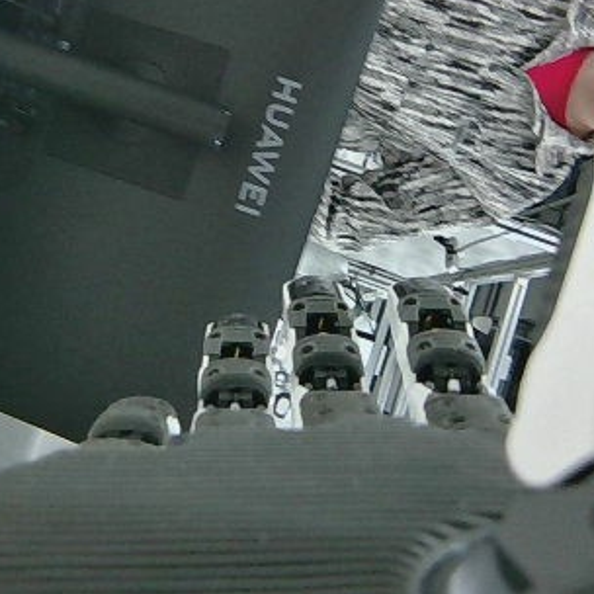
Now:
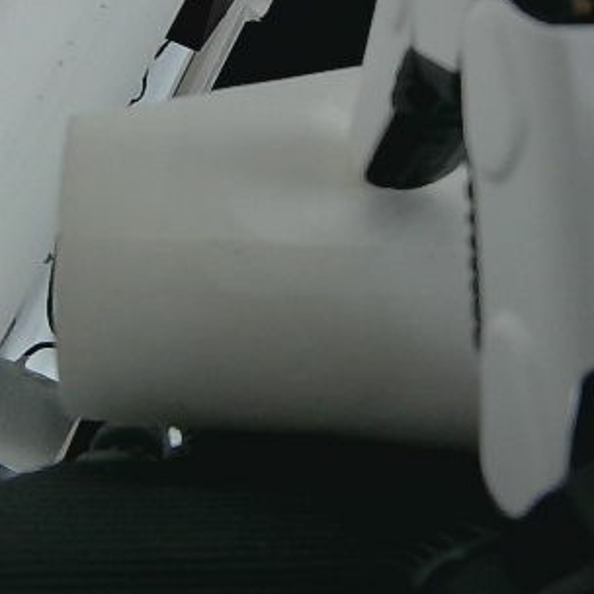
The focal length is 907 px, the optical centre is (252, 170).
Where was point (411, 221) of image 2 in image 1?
out of view
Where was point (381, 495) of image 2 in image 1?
on the gripper
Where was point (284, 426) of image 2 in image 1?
out of view
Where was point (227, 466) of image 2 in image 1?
on the gripper
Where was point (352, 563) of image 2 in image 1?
on the gripper
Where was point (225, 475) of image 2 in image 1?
on the gripper
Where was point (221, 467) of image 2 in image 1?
on the gripper
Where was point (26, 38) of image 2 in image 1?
out of view
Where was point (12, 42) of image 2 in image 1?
out of view
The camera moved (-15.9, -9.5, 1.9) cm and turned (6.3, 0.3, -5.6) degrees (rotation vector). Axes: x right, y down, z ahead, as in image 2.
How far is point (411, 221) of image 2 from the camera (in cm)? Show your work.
Match in image 1: out of view, so can't triangulate
Estimated depth ≈ 11.7 cm
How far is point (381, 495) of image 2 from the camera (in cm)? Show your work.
Match in image 1: it moves with the camera, so can't triangulate
Estimated depth ≈ 9.9 cm
